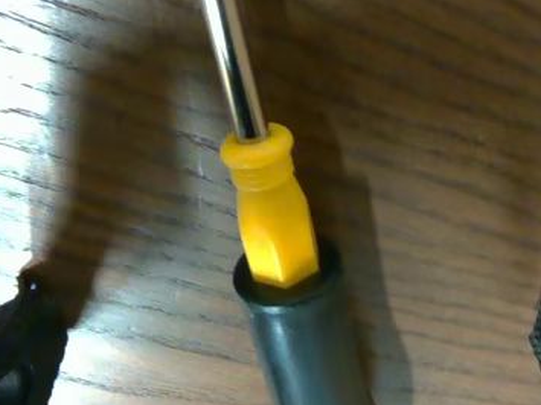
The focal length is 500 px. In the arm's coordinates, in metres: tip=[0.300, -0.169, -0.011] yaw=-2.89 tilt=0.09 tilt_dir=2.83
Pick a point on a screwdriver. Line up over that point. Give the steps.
Screwdriver: at (290, 291)
Going straight down, the gripper lands at: (293, 328)
Gap right in the image ~ -0.001 m
Gap up in the image ~ 0.020 m
Image right, in the arm's axes = (cos(yaw), sin(yaw)) = (cos(-2.89), sin(-2.89)) = (-0.969, -0.249)
Image up, in the arm's axes = (-sin(yaw), cos(yaw)) = (0.249, -0.969)
Move = gap right * image right + gap up * image up = -0.001 * (-0.969, -0.249) + 0.020 * (0.249, -0.969) = (0.006, -0.019) m
Goal = tip + move = (0.300, -0.169) + (0.006, -0.019) = (0.306, -0.188) m
Length of the move = sqrt(0.006**2 + (-0.019)**2) = 0.01992 m
Already lined up (within 0.02 m)? 0.01992 < 0.02, so yes
